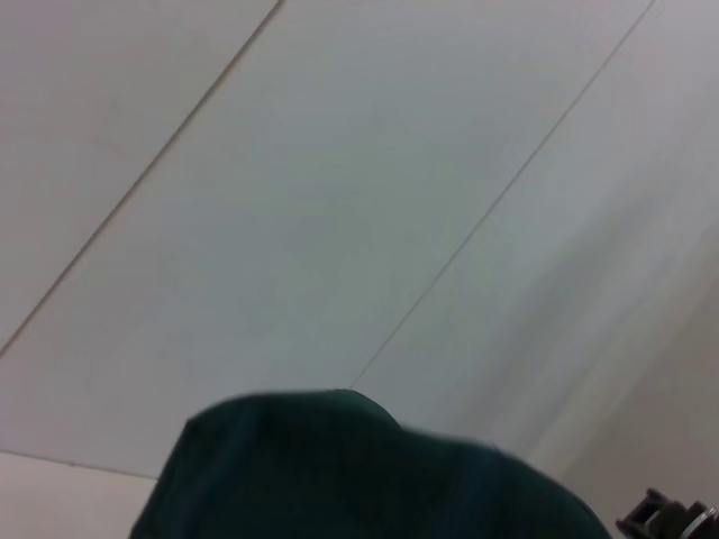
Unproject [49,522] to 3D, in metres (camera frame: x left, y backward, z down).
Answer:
(0.189, -0.434, 0.157)

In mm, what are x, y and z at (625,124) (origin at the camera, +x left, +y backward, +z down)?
(-334, -845, -183)

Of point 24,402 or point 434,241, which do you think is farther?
point 434,241

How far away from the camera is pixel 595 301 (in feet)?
3.676

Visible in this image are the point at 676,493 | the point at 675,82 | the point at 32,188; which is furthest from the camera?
the point at 676,493

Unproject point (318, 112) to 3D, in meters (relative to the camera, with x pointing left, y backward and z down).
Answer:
(0.024, -0.496, -0.116)

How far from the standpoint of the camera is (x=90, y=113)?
384 mm

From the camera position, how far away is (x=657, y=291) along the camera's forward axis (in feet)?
4.357

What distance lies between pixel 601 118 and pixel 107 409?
617 mm

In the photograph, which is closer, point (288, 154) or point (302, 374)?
point (288, 154)

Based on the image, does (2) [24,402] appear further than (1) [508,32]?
No

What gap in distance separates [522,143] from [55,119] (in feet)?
1.565

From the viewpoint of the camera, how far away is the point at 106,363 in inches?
19.19

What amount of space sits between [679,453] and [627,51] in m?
1.092

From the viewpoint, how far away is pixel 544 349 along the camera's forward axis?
1.075 meters

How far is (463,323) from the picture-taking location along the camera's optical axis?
32.95 inches

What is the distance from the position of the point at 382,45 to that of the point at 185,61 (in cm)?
16.0

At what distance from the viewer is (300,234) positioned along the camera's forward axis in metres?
0.551

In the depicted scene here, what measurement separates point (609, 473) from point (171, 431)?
1.272 meters

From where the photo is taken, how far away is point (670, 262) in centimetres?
127.7

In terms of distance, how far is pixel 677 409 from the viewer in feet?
5.098

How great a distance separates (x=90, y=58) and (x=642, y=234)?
94.8cm

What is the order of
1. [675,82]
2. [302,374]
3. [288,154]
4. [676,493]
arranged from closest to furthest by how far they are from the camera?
[288,154] → [302,374] → [675,82] → [676,493]
